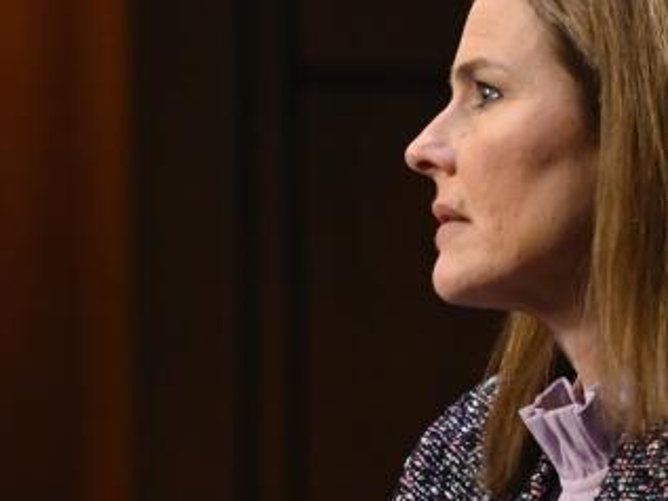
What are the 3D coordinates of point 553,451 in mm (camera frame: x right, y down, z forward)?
(173, 159, 4137)

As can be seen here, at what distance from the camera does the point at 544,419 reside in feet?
13.4

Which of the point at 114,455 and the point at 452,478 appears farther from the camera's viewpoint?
the point at 114,455

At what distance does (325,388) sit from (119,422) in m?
0.38

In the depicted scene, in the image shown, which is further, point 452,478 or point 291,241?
point 291,241

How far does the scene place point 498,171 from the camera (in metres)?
4.17

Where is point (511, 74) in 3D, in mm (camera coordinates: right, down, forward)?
(144, -143, 4242)

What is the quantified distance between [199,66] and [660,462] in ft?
17.5

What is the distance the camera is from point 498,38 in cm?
428

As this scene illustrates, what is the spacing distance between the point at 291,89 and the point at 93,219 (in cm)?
75

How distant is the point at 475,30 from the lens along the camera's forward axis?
4335 mm

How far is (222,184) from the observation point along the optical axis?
9069mm

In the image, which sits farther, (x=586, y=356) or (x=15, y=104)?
(x=15, y=104)

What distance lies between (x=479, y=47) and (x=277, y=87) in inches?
191

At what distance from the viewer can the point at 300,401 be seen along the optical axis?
30.0ft

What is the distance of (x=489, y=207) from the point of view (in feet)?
13.7

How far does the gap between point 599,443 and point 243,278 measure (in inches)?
199

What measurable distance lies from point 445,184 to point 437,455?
28cm

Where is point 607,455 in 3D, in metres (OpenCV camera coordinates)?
(0.21, 0.16, 4.06)

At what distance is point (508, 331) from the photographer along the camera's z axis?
440cm

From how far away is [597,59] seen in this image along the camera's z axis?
4.12 meters
